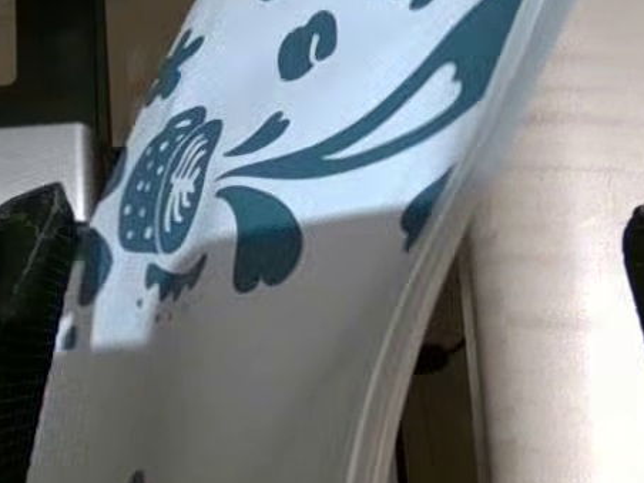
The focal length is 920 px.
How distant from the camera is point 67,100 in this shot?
471mm

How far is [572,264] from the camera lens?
12.22 inches

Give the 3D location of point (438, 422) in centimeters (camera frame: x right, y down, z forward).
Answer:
(12.3, 19.5, 100.4)

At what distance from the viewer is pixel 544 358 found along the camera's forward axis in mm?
309

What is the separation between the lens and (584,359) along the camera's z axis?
30.4 cm

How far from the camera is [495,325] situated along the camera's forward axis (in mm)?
324

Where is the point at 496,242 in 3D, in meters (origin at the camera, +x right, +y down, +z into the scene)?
(0.060, 0.000, 0.323)

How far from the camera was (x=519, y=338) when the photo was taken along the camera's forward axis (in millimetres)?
315

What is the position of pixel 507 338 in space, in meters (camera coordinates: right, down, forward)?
(0.063, 0.033, 0.318)

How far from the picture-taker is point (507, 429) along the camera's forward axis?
31.6 centimetres

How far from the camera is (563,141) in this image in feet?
1.04

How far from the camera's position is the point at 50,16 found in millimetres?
484
